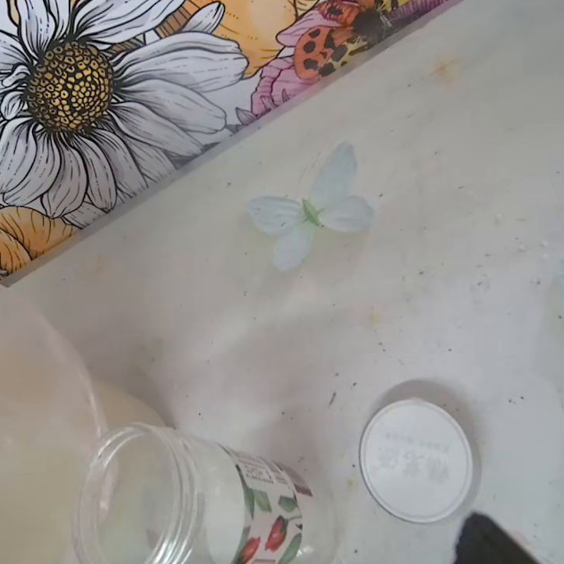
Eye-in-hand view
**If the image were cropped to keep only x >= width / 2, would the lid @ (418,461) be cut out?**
no

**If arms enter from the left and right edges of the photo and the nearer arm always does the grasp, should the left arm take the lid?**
no

